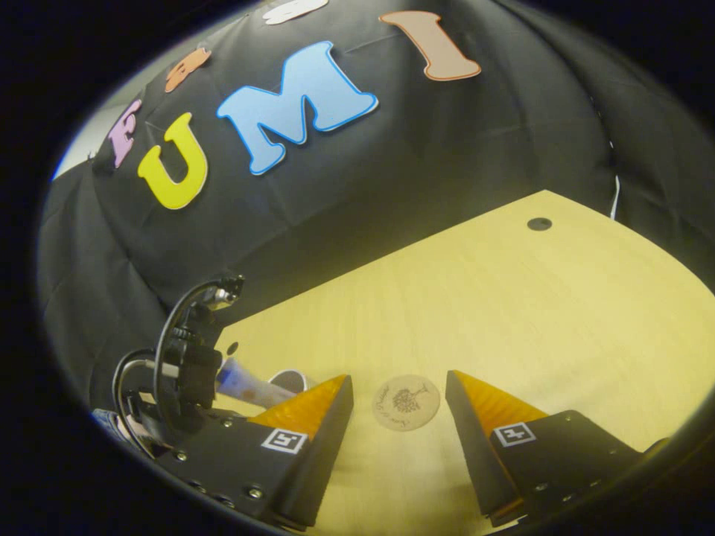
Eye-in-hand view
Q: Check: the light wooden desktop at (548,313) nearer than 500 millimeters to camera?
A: yes
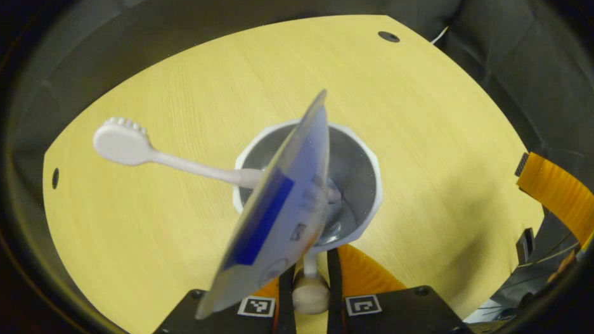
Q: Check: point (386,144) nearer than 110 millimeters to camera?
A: no
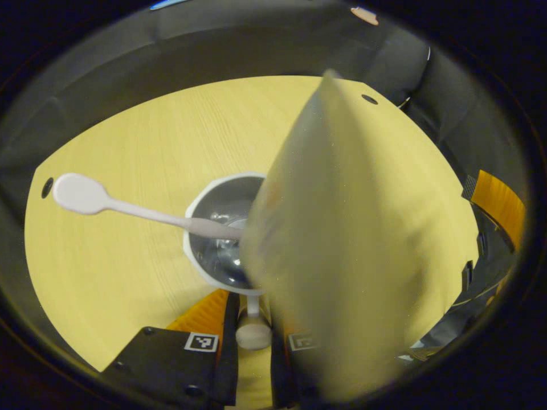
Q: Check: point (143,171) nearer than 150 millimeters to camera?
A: no
